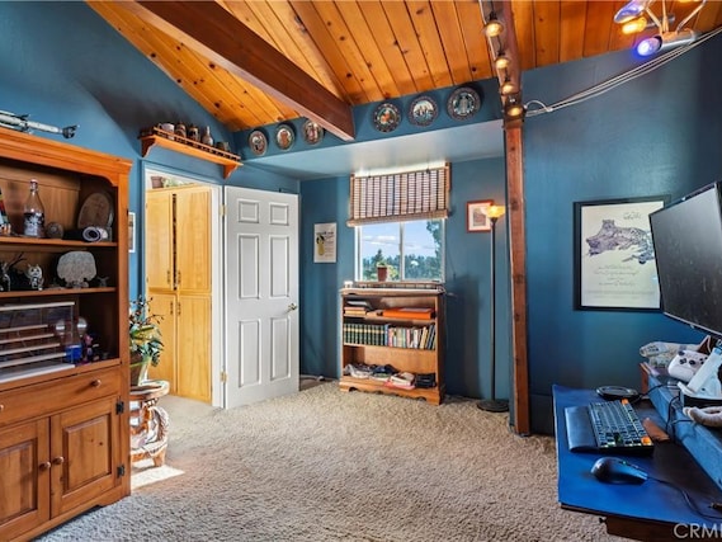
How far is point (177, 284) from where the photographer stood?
13.6 feet

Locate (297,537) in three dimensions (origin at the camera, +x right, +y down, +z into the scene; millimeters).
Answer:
(-298, 1247, 1982)

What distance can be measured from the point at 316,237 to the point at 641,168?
312 centimetres

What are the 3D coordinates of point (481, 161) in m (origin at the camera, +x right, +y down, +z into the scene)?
(1.14, -1.03, 4.07)

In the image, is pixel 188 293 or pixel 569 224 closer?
pixel 569 224

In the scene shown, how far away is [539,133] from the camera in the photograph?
3.10m

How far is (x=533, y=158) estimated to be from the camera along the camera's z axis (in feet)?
10.2

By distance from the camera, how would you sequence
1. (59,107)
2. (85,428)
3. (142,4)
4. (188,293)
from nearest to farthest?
(142,4)
(85,428)
(59,107)
(188,293)

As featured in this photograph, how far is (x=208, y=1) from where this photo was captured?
2113 mm

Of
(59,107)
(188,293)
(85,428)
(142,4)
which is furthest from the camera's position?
(188,293)

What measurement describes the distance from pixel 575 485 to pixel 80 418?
2.22 m

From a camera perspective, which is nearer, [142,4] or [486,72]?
[142,4]

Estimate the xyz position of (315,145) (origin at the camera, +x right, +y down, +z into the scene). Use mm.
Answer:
(-403, -1102, 3720)

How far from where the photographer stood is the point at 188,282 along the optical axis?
409cm

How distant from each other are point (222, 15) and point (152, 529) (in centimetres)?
261

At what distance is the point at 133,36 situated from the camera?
10.1ft

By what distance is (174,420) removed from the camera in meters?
3.48

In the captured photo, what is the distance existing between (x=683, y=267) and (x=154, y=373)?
4493 millimetres

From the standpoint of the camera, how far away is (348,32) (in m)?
2.91

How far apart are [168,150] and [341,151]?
1453 mm

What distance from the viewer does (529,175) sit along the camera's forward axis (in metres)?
3.13

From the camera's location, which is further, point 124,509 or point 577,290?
point 577,290

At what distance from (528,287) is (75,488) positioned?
3029 millimetres
